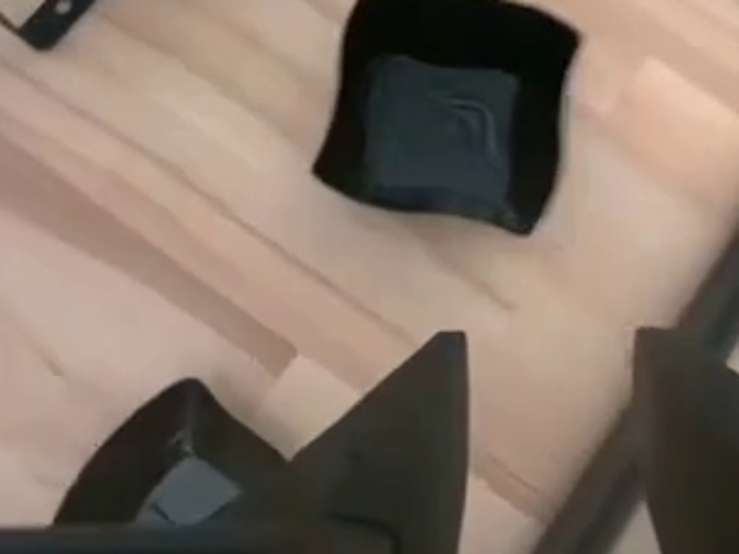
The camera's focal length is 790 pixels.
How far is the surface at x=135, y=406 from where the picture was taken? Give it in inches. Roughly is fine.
12 in
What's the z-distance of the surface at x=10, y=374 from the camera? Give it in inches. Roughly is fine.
12 in
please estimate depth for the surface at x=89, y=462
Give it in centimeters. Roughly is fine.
31 cm
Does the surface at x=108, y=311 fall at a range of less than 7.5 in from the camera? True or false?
False
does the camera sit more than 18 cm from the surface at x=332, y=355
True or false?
True
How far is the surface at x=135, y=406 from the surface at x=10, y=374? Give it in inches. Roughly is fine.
2 in
